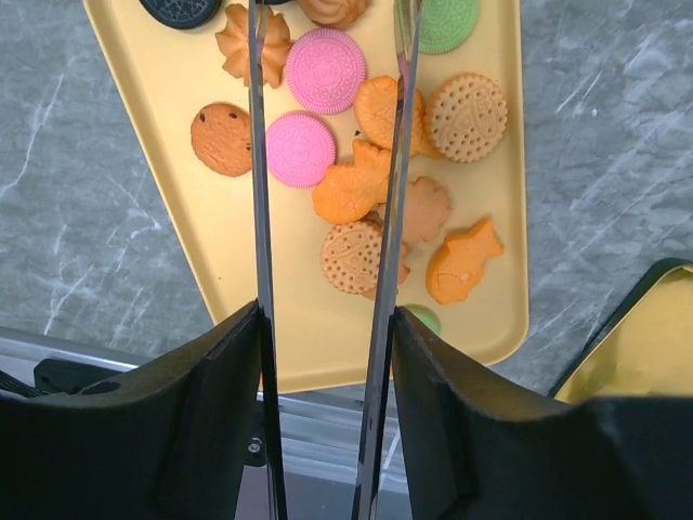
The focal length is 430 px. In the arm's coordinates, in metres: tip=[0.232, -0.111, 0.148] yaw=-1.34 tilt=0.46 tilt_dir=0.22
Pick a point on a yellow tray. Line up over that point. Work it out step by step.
Yellow tray: pixel (167, 70)
Spot straight below the gripper: (336, 211)
Gap right in the picture ≈ -0.099 m
Gap up in the picture ≈ 0.078 m
Picture right, in the arm's axes = (cos(yaw), sin(yaw)) = (cos(-1.34), sin(-1.34)) = (0.229, -0.973)
Picture up, in the arm's axes = (-sin(yaw), cos(yaw)) = (0.973, 0.229)
Move = gap right * picture right + gap up * picture up = -0.099 * (0.229, -0.973) + 0.078 * (0.973, 0.229) = (0.053, 0.114) m
Goal = tip + move = (0.232, -0.111) + (0.053, 0.114) = (0.285, 0.003) m
Length of the move = sqrt(0.053^2 + 0.114^2) = 0.126 m
Lined up to begin with (within 0.02 m)? 0.126 >= 0.02, so no
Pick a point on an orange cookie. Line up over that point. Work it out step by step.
Orange cookie: pixel (456, 268)
Spot straight below the gripper: (336, 211)
Gap right in the picture ≈ 0.077 m
Gap up in the picture ≈ -0.038 m
Picture right, in the arm's axes = (cos(yaw), sin(yaw)) = (cos(-1.34), sin(-1.34)) = (0.229, -0.973)
Picture up, in the arm's axes = (-sin(yaw), cos(yaw)) = (0.973, 0.229)
Move = gap right * picture right + gap up * picture up = 0.077 * (0.229, -0.973) + (-0.038) * (0.973, 0.229) = (-0.019, -0.084) m
Goal = tip + move = (0.232, -0.111) + (-0.019, -0.084) = (0.213, -0.195) m
Length of the move = sqrt((-0.019)^2 + (-0.084)^2) = 0.086 m
Lined up to begin with (within 0.02 m)? 0.086 >= 0.02, so no
